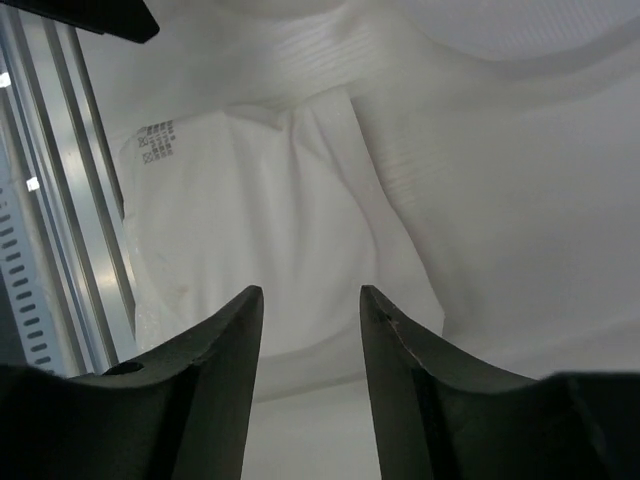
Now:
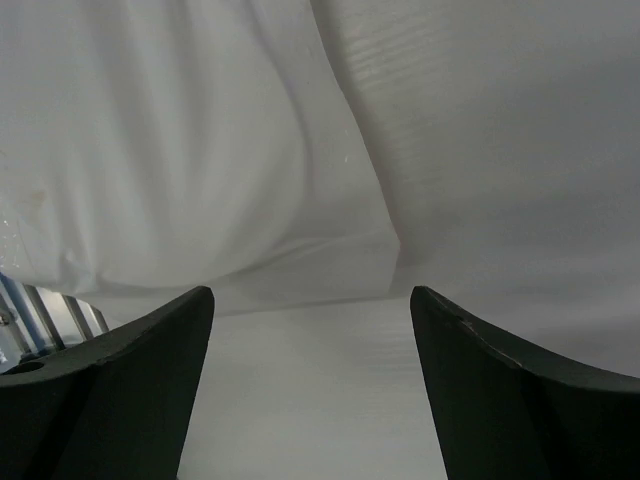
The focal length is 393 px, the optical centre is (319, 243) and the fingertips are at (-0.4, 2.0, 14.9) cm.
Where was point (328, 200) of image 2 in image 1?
[392, 284]
